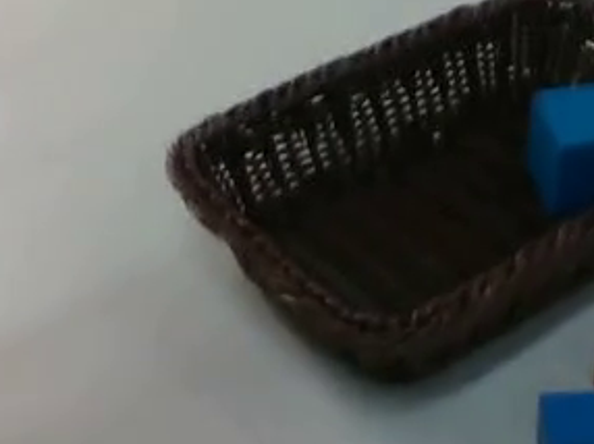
Depth estimate for the spot at column 115, row 430, please. Answer in metres. Answer in a sentence.
The camera is 0.591 m from the spot at column 115, row 430.

What's the depth to the spot at column 460, row 268 in metres? Tell me briefly.
0.654 m from the camera.

How far would I have to move to get from the spot at column 179, row 316 to the spot at column 416, row 399 in a straight line in metres? Tell me briefly.
Looks like 0.132 m.

Is the spot at column 474, row 420 less than 0.42 m out from the lens?
no

Please give distance of the spot at column 115, row 430 from the spot at column 460, row 268. Answer in metres. Tell me briefly.
Roughly 0.193 m in a straight line.

I wonder if the spot at column 393, row 102 is further away from the camera than the spot at column 416, row 399.
yes

Estimate depth: the spot at column 179, row 316. Answer in metres. Tell me briefly.
Somewhere near 0.649 m.

